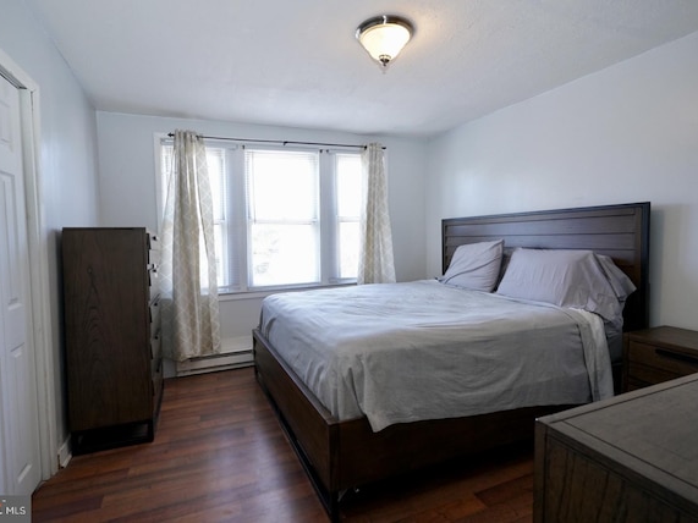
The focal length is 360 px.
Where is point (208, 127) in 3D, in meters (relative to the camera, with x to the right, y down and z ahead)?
(-1.44, -1.37, 3.60)

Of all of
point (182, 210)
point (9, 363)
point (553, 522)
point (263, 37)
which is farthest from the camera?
point (182, 210)

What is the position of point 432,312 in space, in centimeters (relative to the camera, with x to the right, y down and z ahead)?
(56, 34, 241)

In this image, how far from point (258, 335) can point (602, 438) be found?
8.86 ft

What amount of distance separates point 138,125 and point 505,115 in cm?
357

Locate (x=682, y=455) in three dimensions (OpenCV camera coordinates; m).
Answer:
(0.58, 0.34, 0.64)

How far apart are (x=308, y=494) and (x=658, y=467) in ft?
5.44

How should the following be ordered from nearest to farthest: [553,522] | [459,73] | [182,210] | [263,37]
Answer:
[553,522] < [263,37] < [459,73] < [182,210]

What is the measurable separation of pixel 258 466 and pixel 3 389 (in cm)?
131

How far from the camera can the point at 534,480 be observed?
0.78m

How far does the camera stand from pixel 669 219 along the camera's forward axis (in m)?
2.40

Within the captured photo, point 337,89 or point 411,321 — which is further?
point 337,89

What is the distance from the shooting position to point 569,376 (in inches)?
83.6

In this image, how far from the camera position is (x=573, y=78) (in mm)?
2866

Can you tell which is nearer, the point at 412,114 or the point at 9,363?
the point at 9,363

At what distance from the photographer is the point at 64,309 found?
215 centimetres

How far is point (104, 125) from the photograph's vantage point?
328 cm

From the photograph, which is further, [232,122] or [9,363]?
[232,122]

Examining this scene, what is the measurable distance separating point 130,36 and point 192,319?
233 cm

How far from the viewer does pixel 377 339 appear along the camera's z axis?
1.77 meters

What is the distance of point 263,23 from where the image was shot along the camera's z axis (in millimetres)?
2020

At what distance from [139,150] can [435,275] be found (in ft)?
11.8

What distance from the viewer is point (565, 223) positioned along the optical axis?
291 centimetres
